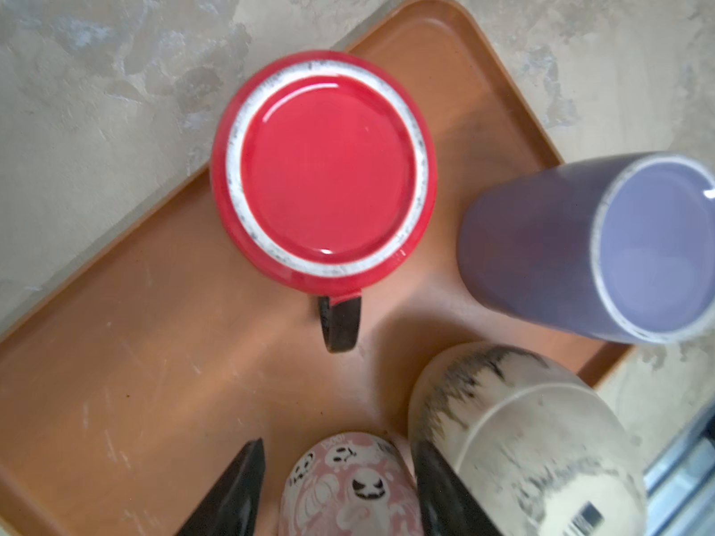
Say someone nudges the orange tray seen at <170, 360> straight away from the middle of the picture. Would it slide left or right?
left

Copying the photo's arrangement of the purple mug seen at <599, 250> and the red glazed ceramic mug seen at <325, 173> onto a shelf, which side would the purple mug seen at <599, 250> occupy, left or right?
right

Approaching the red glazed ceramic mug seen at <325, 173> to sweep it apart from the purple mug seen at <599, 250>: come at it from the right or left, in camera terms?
right

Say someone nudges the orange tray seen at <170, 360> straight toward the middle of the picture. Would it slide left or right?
right

